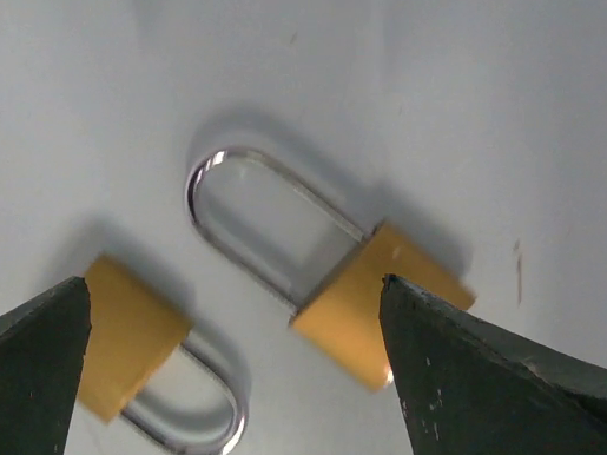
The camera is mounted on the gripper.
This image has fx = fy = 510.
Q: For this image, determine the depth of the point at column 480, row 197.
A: roughly 0.198 meters
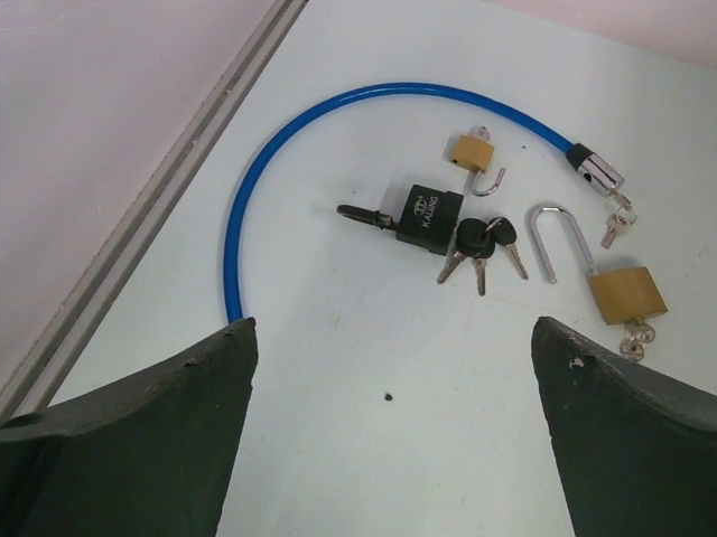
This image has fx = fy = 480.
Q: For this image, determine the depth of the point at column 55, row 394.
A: roughly 0.367 meters
